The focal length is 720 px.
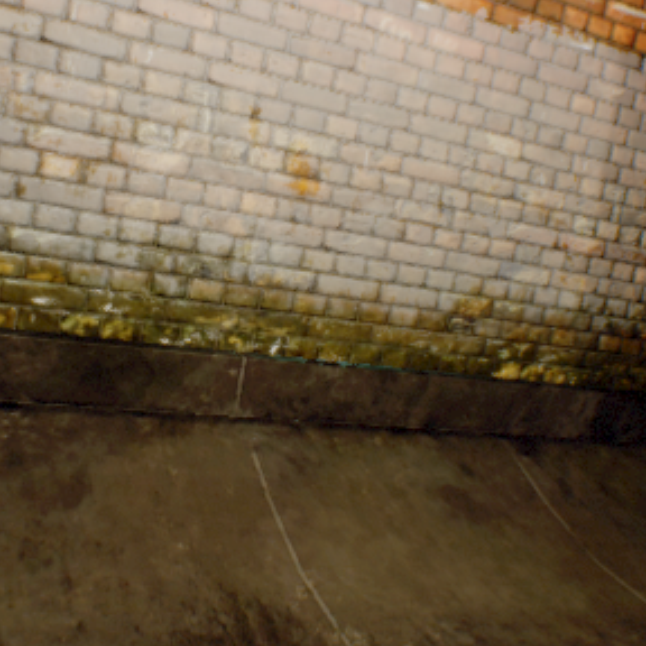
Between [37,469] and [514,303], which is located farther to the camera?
[514,303]

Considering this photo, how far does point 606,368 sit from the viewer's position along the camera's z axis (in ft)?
12.9

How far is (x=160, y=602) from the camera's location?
1.96 meters

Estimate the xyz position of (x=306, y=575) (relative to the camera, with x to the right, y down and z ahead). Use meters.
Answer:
(-0.07, 0.75, 2.28)

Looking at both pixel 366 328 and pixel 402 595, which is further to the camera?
pixel 366 328

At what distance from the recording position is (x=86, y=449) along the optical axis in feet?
7.62

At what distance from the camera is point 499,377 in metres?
3.58

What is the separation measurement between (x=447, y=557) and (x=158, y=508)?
1.01m

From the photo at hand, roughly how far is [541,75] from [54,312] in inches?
95.3

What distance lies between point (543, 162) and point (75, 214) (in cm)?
219

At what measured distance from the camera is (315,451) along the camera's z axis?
9.16 feet

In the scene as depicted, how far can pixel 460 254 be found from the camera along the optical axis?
335cm

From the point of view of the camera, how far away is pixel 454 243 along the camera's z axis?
332 centimetres

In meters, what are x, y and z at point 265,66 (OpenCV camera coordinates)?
(-0.23, -1.01, 2.72)

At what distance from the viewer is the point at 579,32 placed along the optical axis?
343 cm

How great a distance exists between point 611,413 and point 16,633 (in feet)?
9.89

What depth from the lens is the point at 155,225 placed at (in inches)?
103

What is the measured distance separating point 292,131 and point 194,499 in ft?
4.75

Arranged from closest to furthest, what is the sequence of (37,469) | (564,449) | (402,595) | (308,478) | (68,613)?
(68,613) < (37,469) < (402,595) < (308,478) < (564,449)

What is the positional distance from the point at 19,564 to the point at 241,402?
3.61ft

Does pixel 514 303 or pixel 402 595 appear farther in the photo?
pixel 514 303

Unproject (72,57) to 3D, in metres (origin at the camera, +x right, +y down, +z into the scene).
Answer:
(-0.89, -0.94, 2.36)

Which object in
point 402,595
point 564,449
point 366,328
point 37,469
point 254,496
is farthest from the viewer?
point 564,449
